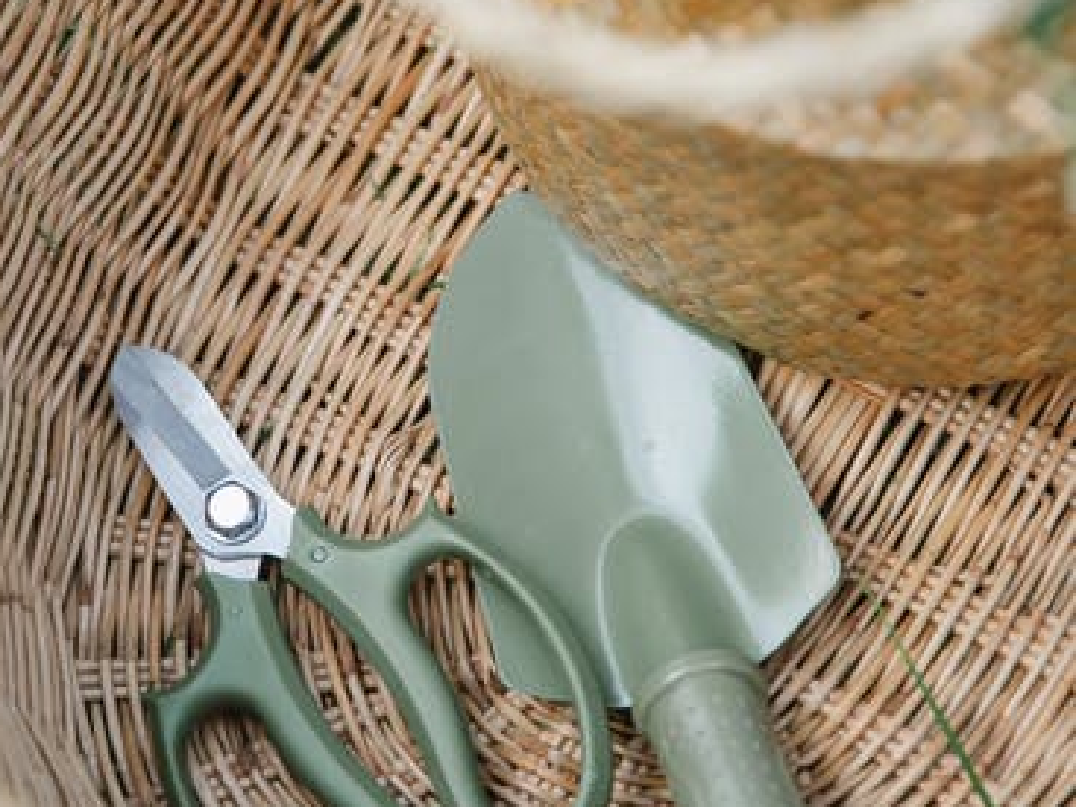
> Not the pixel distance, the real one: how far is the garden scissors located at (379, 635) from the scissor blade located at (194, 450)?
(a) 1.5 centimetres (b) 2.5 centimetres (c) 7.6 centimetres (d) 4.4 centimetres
(c) 7.6 centimetres
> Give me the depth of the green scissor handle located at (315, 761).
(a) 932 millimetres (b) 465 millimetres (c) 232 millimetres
(a) 932 millimetres
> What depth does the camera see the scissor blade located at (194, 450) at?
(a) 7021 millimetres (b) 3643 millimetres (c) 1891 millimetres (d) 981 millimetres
(d) 981 millimetres
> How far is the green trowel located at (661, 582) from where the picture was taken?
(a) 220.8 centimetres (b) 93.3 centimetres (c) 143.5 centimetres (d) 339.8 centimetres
(b) 93.3 centimetres
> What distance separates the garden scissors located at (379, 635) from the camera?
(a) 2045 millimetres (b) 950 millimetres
(b) 950 millimetres
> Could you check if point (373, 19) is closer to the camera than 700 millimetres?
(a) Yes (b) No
(b) No
